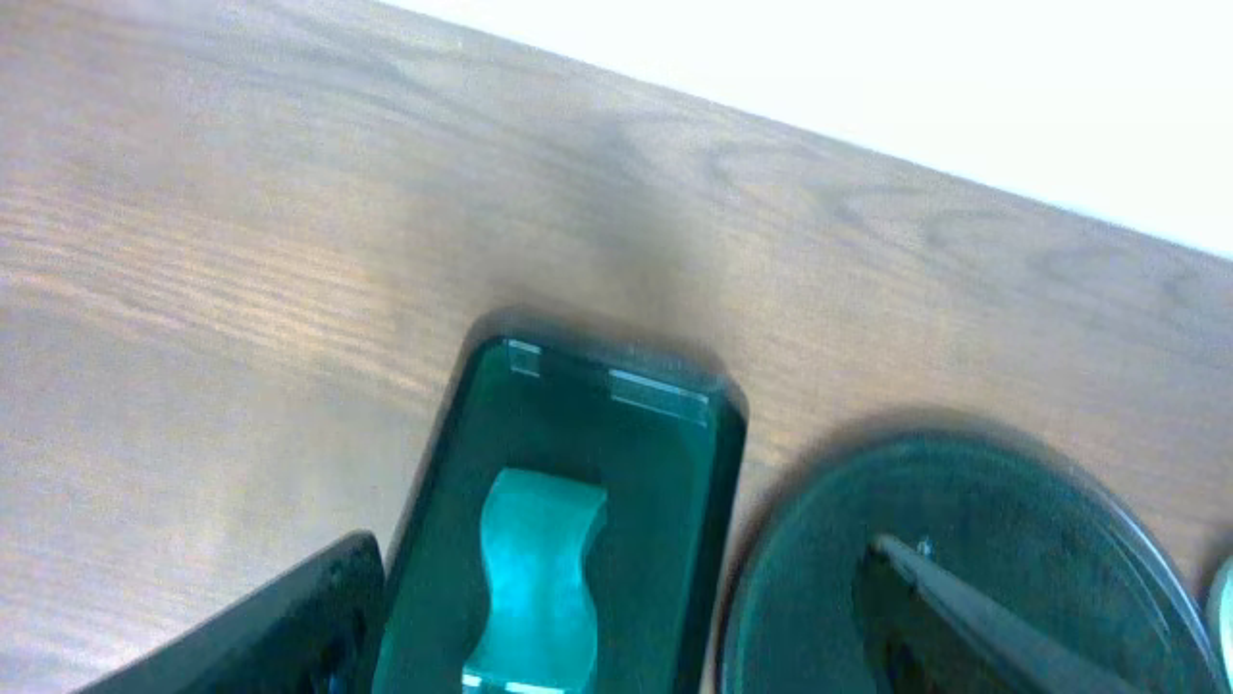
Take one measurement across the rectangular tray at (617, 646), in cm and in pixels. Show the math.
Real span ≈ 19.1 cm
Edges: (412, 503), (719, 564)
Apparent span = √((719 − 412)² + (564 − 503)²) = 313 px
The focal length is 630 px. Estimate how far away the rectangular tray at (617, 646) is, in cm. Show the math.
Depth = focal length × real span / apparent span = 630 × 19.1 / 313 = 38.4 cm
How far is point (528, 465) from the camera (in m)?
0.403
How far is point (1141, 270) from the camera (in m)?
0.562
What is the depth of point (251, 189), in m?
0.438
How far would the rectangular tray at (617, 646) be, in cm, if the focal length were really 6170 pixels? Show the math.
Depth = focal length × real span / apparent span = 6170 × 19.1 / 313 = 376.5 cm
